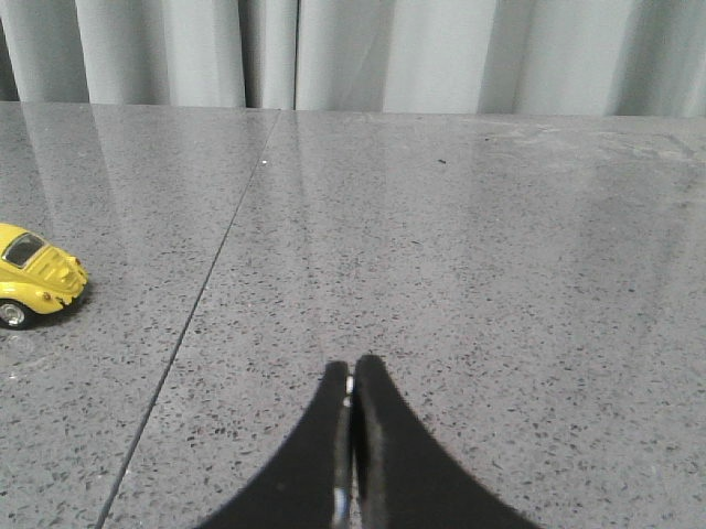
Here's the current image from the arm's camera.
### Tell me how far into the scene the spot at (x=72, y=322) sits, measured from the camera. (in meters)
Somewhere near 0.263 m.

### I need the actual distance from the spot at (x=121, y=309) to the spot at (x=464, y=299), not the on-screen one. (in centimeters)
I get 17.7 cm.

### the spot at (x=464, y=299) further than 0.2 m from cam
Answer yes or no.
Yes.

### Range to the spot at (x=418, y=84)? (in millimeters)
About 678 mm.

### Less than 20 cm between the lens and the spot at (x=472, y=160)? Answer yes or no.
No.

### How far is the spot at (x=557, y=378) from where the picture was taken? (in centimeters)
I'd say 23.6 cm.

